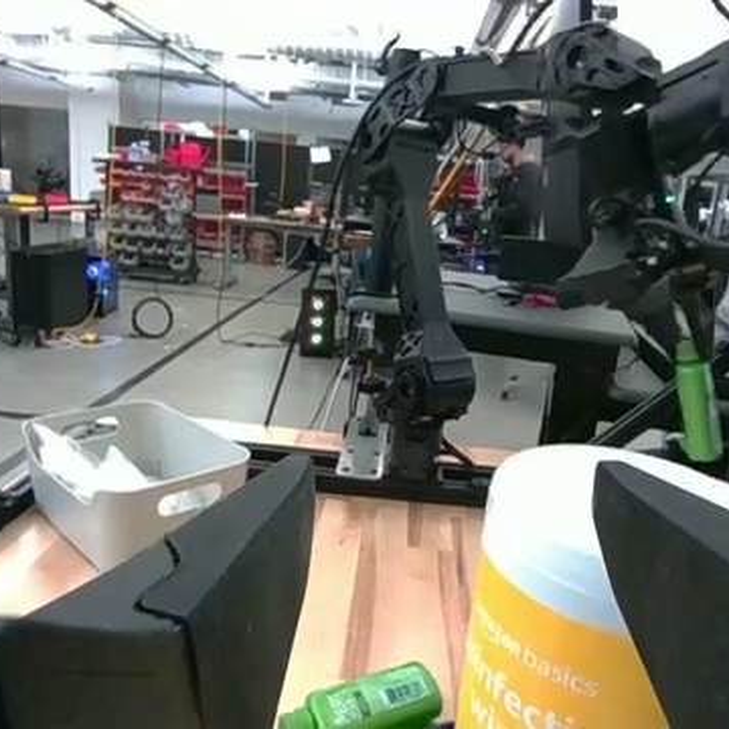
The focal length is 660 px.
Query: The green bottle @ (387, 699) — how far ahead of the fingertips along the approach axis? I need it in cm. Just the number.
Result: 20.4
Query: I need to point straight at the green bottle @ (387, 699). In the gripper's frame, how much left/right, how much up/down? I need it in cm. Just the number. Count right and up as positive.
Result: -1.6, -26.4
